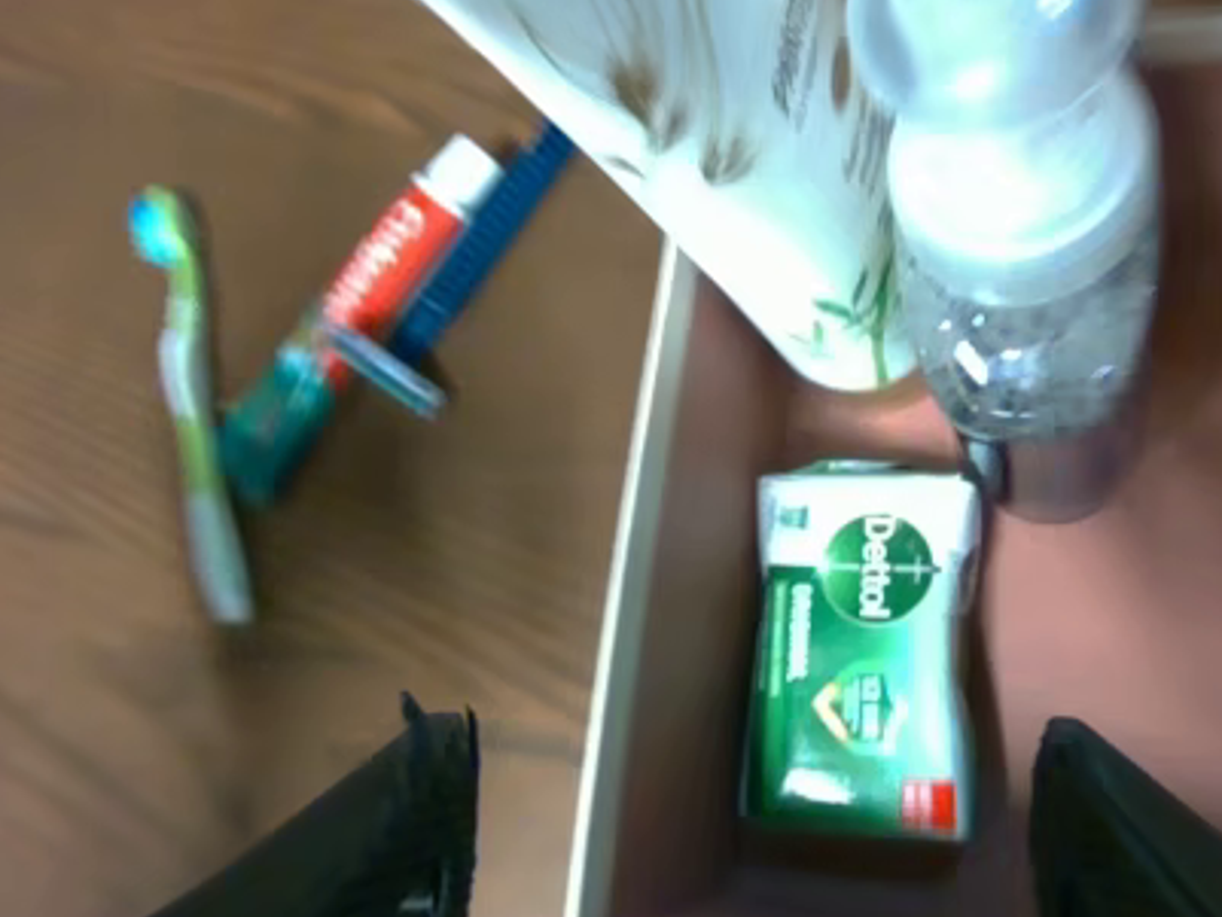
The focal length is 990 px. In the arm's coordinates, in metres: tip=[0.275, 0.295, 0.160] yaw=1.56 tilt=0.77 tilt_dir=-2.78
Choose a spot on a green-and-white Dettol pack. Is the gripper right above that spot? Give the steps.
Green-and-white Dettol pack: at (860, 732)
Where the gripper would land: (969, 752)
Gap right in the image ≈ -0.024 m
Gap up in the image ≈ 0.005 m
Image right, in the arm's axes = (cos(yaw), sin(yaw)) = (cos(1.56), sin(1.56)) = (0.011, 1.000)
Image up, in the arm's axes = (-sin(yaw), cos(yaw)) = (-1.000, 0.011)
Move = gap right × image right + gap up × image up = -0.024 × (0.011, 1.000) + 0.005 × (-1.000, 0.011) = (-0.005, -0.024) m
Goal = tip + move = (0.275, 0.295) + (-0.005, -0.024) = (0.270, 0.271) m
Distance to move = √((-0.005)² + (-0.024)²) = 0.025 m
Lined up (within 0.02 m)? 0.025 ≥ 0.02, so no
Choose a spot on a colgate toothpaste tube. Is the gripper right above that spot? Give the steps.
Colgate toothpaste tube: at (269, 428)
Where the gripper would land: (969, 752)
Gap right in the image ≈ -0.237 m
Gap up in the image ≈ 0.104 m
Image right, in the arm's axes = (cos(yaw), sin(yaw)) = (cos(1.56), sin(1.56)) = (0.011, 1.000)
Image up, in the arm's axes = (-sin(yaw), cos(yaw)) = (-1.000, 0.011)
Move = gap right × image right + gap up × image up = -0.237 × (0.011, 1.000) + 0.104 × (-1.000, 0.011) = (-0.107, -0.236) m
Goal = tip + move = (0.275, 0.295) + (-0.107, -0.236) = (0.168, 0.059) m
Distance to move = √((-0.107)² + (-0.236)²) = 0.259 m
Lined up (within 0.02 m)? 0.259 ≥ 0.02, so no
